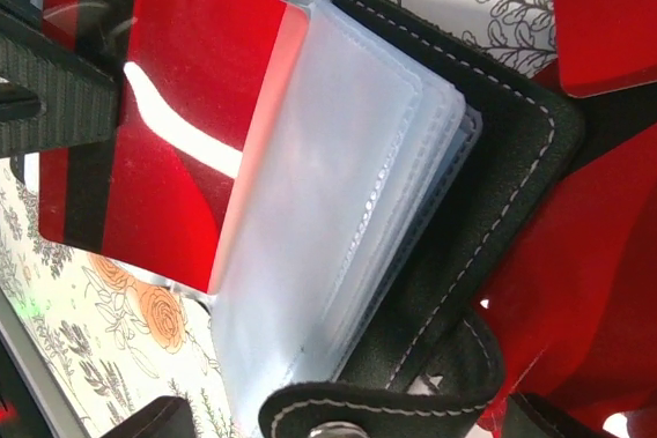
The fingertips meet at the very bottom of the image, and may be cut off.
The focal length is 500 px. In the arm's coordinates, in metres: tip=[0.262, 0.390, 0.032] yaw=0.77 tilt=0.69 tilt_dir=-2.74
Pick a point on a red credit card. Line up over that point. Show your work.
Red credit card: at (199, 37)
Spot straight below the gripper: (388, 396)
Offset right in the picture ≈ -0.043 m
Offset up in the picture ≈ 0.075 m
Picture right, in the arm's axes = (cos(yaw), sin(yaw)) = (cos(0.77), sin(0.77)) = (0.718, 0.696)
Picture up, in the arm's axes = (-sin(yaw), cos(yaw)) = (-0.696, 0.718)
Move = offset right × picture right + offset up × picture up = -0.043 × (0.718, 0.696) + 0.075 × (-0.696, 0.718) = (-0.083, 0.024) m
New position = tip + move = (0.262, 0.390) + (-0.083, 0.024) = (0.179, 0.414) m
Length of the move = √((-0.083)² + 0.024²) = 0.086 m
Lined up to begin with (within 0.02 m)? 0.086 ≥ 0.02, so no
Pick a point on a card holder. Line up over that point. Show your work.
Card holder: at (349, 428)
Spot straight below the gripper: (388, 396)
Offset right in the picture ≈ 0.012 m (measured parallel to the ground, though from here the point appears left of the landing spot)
Offset up in the picture ≈ 0.011 m (measured parallel to the ground, though from here the point appears below the landing spot)
Picture right, in the arm's axes = (cos(yaw), sin(yaw)) = (cos(0.77), sin(0.77)) = (0.718, 0.696)
Picture up, in the arm's axes = (-sin(yaw), cos(yaw)) = (-0.696, 0.718)
Move = offset right × picture right + offset up × picture up = 0.012 × (0.718, 0.696) + 0.011 × (-0.696, 0.718) = (0.001, 0.016) m
New position = tip + move = (0.262, 0.390) + (0.001, 0.016) = (0.263, 0.406) m
Length of the move = √(0.001² + 0.016²) = 0.016 m
Lined up to begin with (within 0.02 m)? 0.016 < 0.02, so yes
